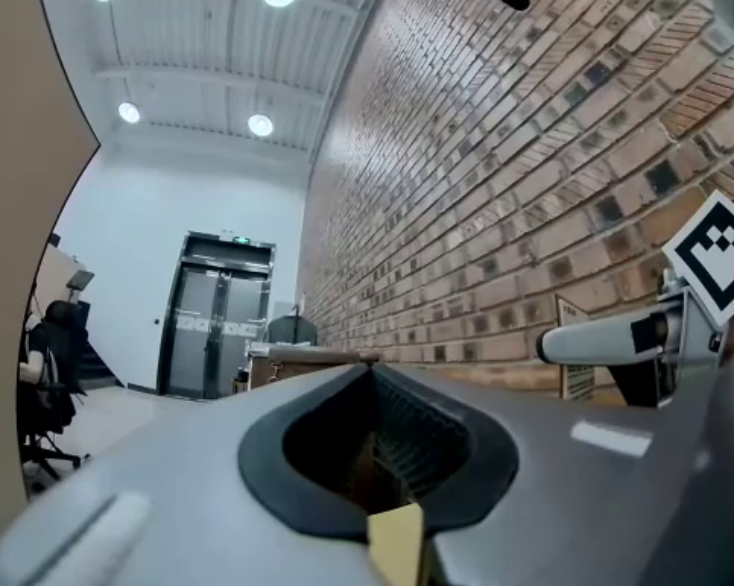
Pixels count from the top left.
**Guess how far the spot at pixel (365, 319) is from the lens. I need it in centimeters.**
116.3cm.

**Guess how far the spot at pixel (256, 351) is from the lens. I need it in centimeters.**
64.9cm.

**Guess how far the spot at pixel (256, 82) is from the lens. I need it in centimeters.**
302.5cm.

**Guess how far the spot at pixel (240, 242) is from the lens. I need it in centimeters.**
418.2cm.

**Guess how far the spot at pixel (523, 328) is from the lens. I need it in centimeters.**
41.4cm.

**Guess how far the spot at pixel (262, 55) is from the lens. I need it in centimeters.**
258.4cm.

